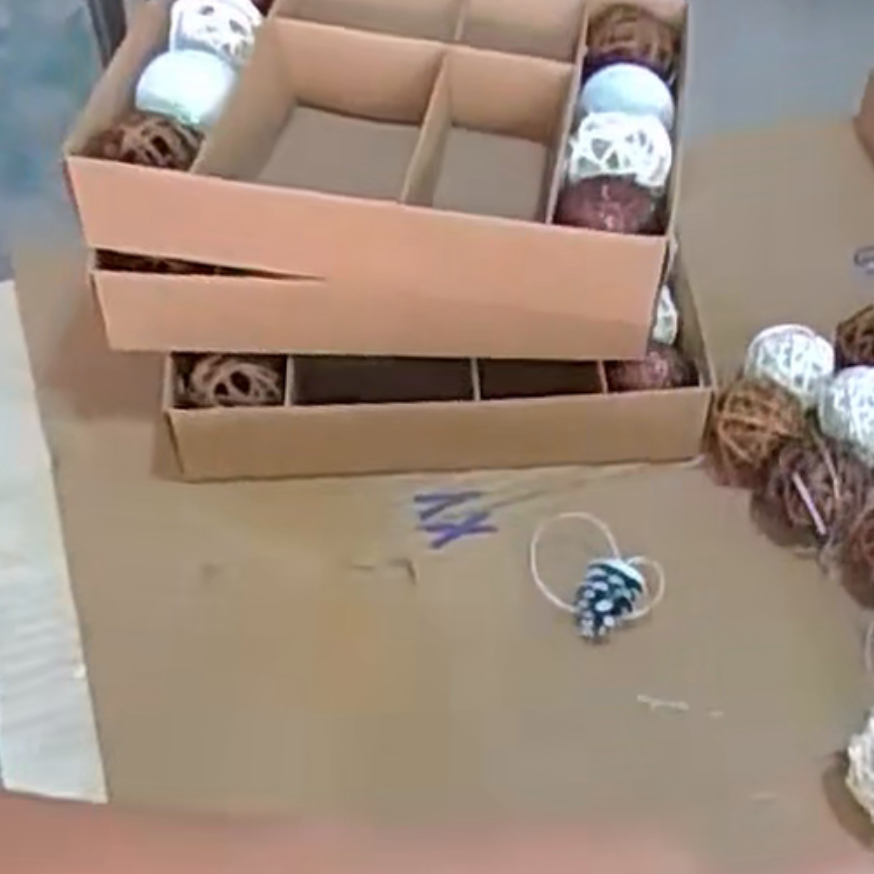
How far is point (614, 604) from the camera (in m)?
0.467
